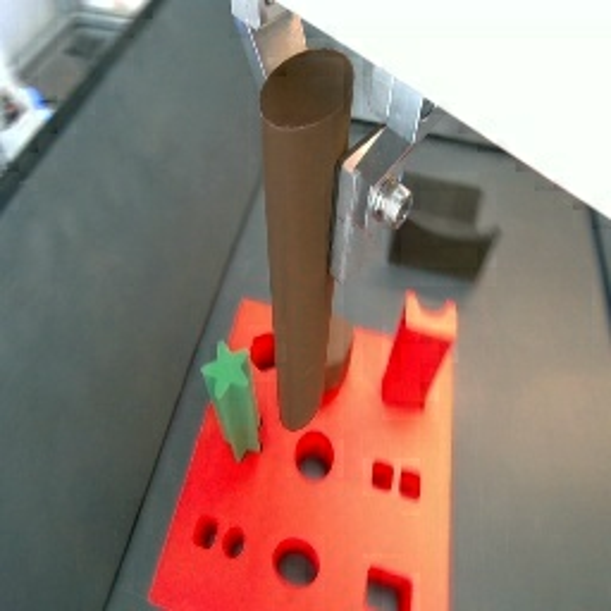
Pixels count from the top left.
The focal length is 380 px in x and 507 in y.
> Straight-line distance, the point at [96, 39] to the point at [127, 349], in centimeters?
Roughly 78.3 cm.
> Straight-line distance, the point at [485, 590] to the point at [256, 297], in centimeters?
Roughly 33.6 cm.
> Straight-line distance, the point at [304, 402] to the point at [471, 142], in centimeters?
Roughly 56.0 cm.
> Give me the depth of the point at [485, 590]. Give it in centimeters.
Its depth is about 33.6 cm.
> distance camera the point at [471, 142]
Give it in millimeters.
Somewhere near 614 mm.
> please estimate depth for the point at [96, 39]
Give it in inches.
Roughly 34.8 in.
